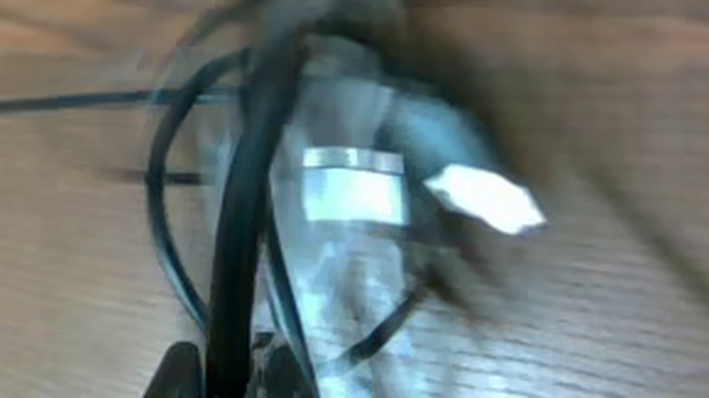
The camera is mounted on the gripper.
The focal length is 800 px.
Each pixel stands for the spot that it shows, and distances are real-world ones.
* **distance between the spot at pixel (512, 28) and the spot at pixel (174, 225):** 13.6 cm
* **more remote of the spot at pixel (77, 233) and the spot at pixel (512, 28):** the spot at pixel (77, 233)
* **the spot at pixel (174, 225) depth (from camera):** 29.0 cm
